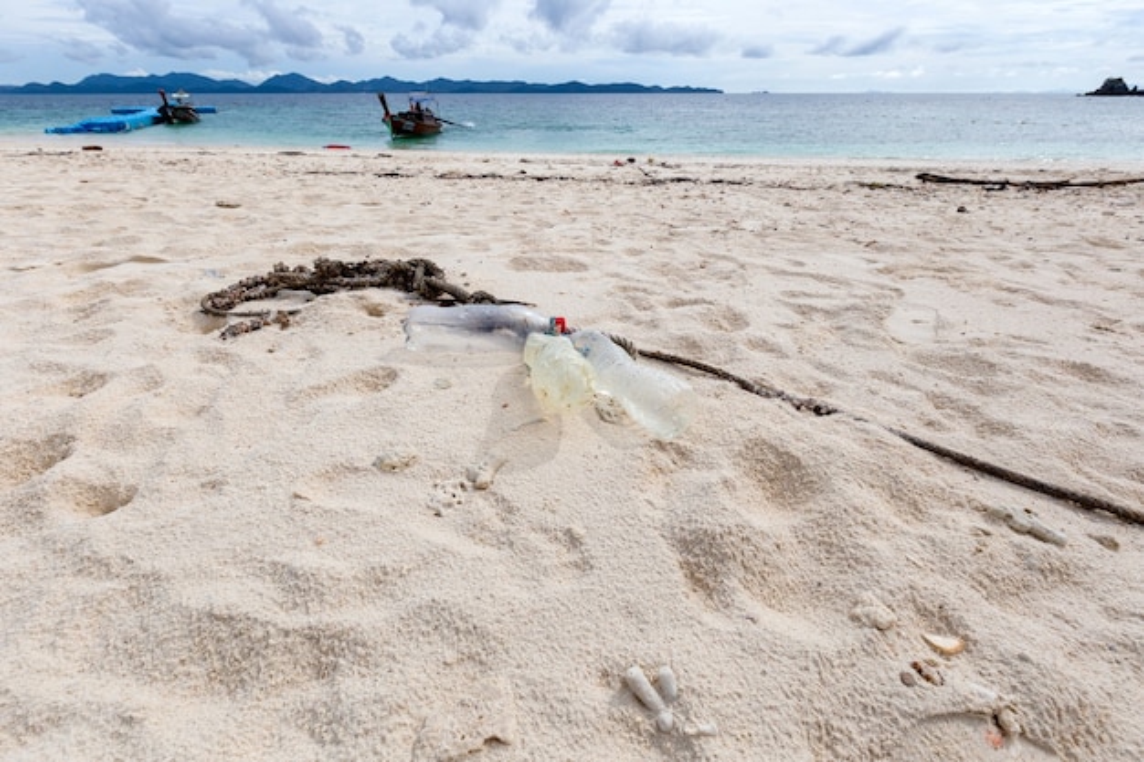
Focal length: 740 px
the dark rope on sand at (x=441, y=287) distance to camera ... 142.0 cm
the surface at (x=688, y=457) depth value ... 97.1 cm
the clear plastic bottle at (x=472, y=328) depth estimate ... 129.3 cm
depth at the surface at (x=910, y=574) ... 81.3 cm
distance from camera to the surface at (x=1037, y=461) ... 98.4 cm
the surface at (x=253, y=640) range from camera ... 73.6 cm
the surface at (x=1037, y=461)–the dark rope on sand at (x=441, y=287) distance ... 101.4 cm
